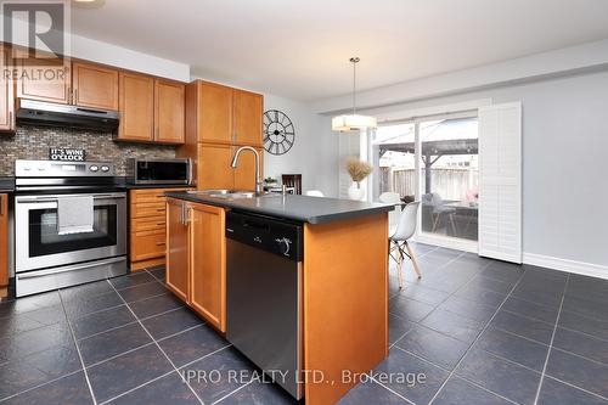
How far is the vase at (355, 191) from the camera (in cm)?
368.8
